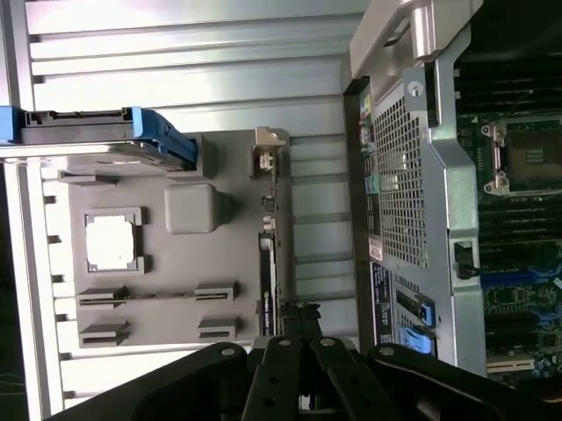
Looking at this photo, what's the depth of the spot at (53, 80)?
34.1cm
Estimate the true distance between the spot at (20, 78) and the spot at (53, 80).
3.1cm
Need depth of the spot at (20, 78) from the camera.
33.8cm
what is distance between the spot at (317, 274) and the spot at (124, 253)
18.7cm
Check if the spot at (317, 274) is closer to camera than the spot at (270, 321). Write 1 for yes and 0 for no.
0
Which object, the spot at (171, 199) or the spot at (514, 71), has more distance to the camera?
The spot at (514, 71)
